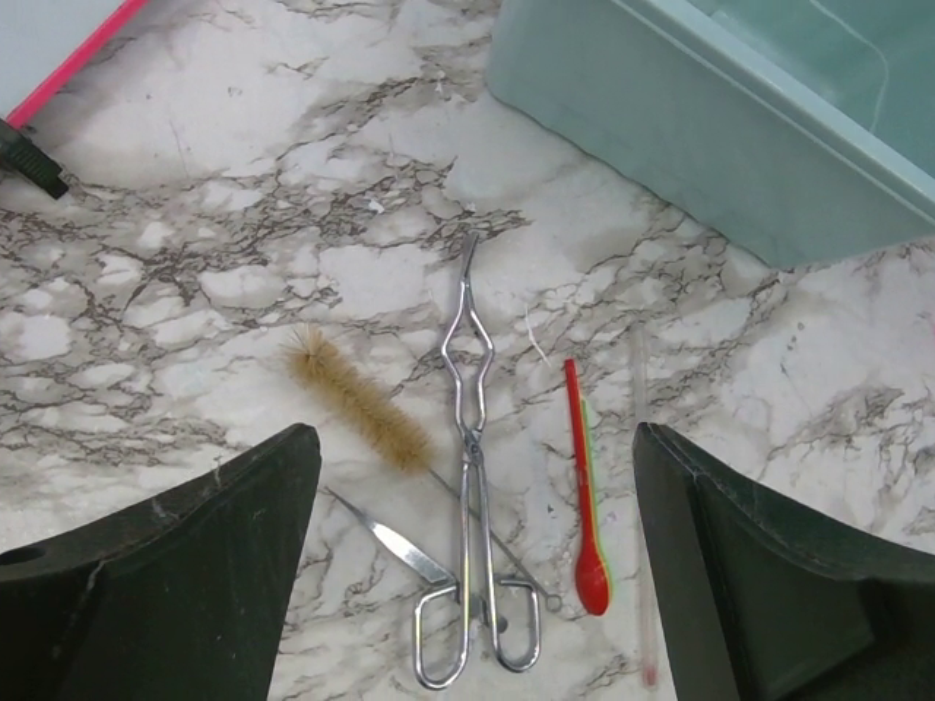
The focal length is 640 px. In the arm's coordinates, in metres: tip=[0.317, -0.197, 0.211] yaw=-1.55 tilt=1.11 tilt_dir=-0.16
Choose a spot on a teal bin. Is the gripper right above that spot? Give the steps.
Teal bin: pixel (829, 123)
Going straight down, the gripper lands at: (368, 466)
Gap right in the image ~ 0.171 m
Gap up in the image ~ 0.142 m
Image right, in the arm's axes = (cos(yaw), sin(yaw)) = (cos(-1.55), sin(-1.55)) = (0.021, -1.000)
Image up, in the arm's axes = (-sin(yaw), cos(yaw)) = (1.000, 0.021)
Move = gap right * image right + gap up * image up = 0.171 * (0.021, -1.000) + 0.142 * (1.000, 0.021) = (0.146, -0.168) m
New position = tip + move = (0.317, -0.197) + (0.146, -0.168) = (0.463, -0.365) m
Distance to move = sqrt(0.146**2 + (-0.168)**2) = 0.223 m
Lined up (within 0.02 m)? 0.223 >= 0.02, so no
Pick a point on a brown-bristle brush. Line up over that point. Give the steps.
Brown-bristle brush: pixel (325, 373)
Going straight down, the gripper lands at: (368, 466)
Gap right in the image ~ -0.025 m
Gap up in the image ~ 0.048 m
Image right, in the arm's axes = (cos(yaw), sin(yaw)) = (cos(-1.55), sin(-1.55)) = (0.021, -1.000)
Image up, in the arm's axes = (-sin(yaw), cos(yaw)) = (1.000, 0.021)
Move = gap right * image right + gap up * image up = -0.025 * (0.021, -1.000) + 0.048 * (1.000, 0.021) = (0.047, 0.026) m
New position = tip + move = (0.317, -0.197) + (0.047, 0.026) = (0.364, -0.171) m
Distance to move = sqrt(0.047**2 + 0.026**2) = 0.054 m
Already lined up (within 0.02 m)? 0.054 >= 0.02, so no
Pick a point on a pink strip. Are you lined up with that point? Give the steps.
Pink strip: pixel (24, 108)
Going straight down, the gripper lands at: (368, 466)
Gap right in the image ~ -0.160 m
Gap up in the image ~ 0.150 m
Image right, in the arm's axes = (cos(yaw), sin(yaw)) = (cos(-1.55), sin(-1.55)) = (0.021, -1.000)
Image up, in the arm's axes = (-sin(yaw), cos(yaw)) = (1.000, 0.021)
Move = gap right * image right + gap up * image up = -0.160 * (0.021, -1.000) + 0.150 * (1.000, 0.021) = (0.147, 0.163) m
New position = tip + move = (0.317, -0.197) + (0.147, 0.163) = (0.464, -0.034) m
Distance to move = sqrt(0.147**2 + 0.163**2) = 0.219 m
Lined up (within 0.02 m)? 0.219 >= 0.02, so no
